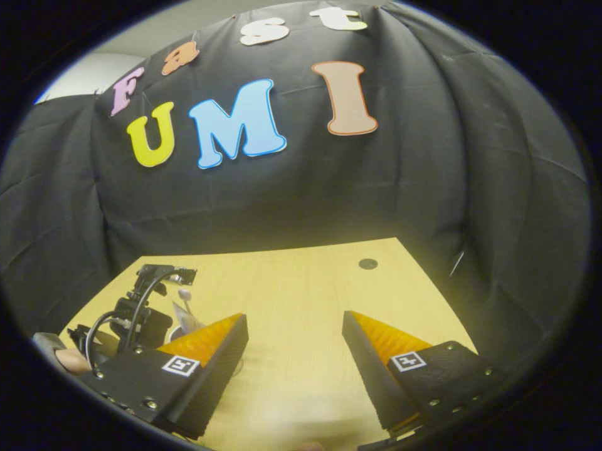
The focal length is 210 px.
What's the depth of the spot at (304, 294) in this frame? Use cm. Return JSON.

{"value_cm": 45.2}

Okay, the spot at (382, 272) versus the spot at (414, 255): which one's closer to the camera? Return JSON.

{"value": "spot at (382, 272)"}

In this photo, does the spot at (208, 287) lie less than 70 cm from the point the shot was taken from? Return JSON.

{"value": true}

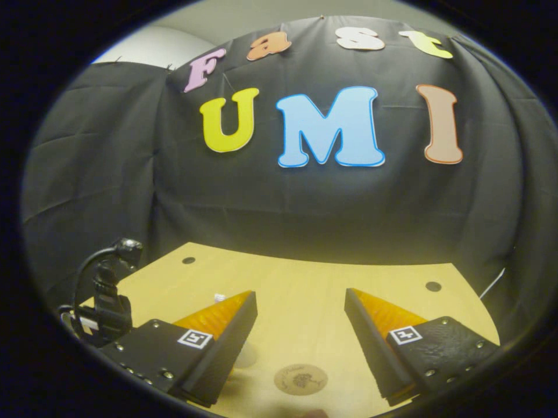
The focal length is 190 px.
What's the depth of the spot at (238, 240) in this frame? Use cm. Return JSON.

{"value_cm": 80.3}

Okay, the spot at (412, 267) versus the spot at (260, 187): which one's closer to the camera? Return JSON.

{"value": "spot at (412, 267)"}

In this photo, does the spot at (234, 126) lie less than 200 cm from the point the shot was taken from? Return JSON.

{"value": true}

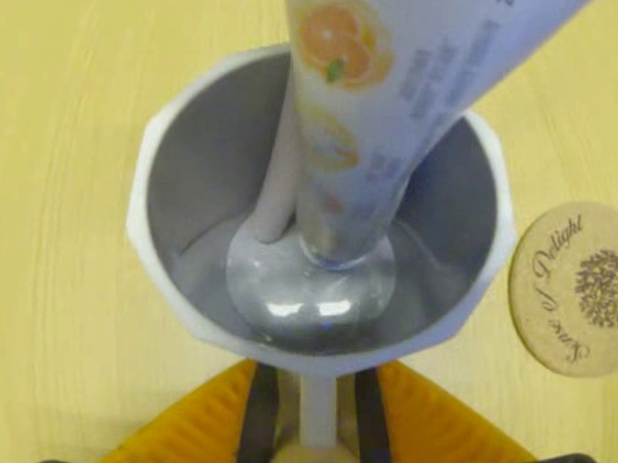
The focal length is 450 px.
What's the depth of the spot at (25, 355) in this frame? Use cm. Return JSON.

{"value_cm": 18.3}

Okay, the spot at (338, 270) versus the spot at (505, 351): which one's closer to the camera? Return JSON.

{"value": "spot at (338, 270)"}

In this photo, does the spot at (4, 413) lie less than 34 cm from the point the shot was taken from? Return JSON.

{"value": true}

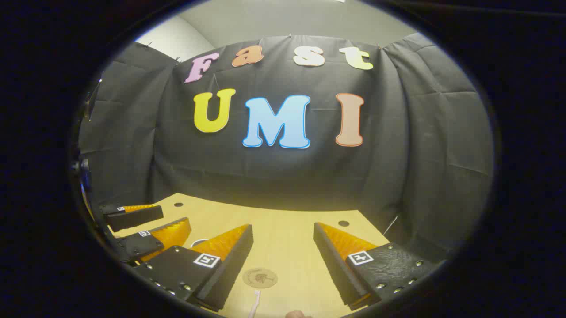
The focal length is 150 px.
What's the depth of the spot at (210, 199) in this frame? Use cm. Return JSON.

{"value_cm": 62.0}

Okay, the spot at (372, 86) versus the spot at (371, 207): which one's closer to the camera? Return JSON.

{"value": "spot at (372, 86)"}

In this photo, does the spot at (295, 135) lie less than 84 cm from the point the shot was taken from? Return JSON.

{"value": true}

